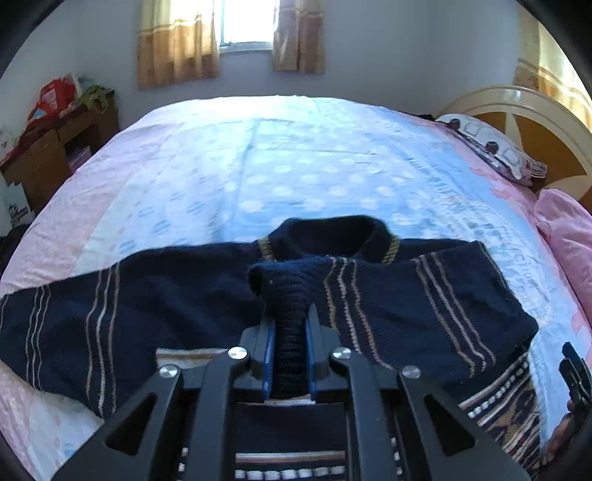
How far does the camera sit from the spot at (200, 153)?
A: 274 mm B: 450 mm
B: 450 mm
Is the spot at (216, 76) farther from the camera than the spot at (263, 390), or is it the other way around?
A: the spot at (216, 76) B: the spot at (263, 390)
A: the spot at (216, 76)
Work out how far the spot at (200, 153) is from the spot at (216, 76).
A: 1595 mm B: 770 mm
A: 1595 mm
Using depth, how far is the spot at (461, 310) from the spot at (368, 319)?
A: 134 mm B: 243 mm
A: 134 mm
Which has the lower depth value, the spot at (223, 218) or the spot at (461, 310)?
A: the spot at (223, 218) B: the spot at (461, 310)
B: the spot at (461, 310)
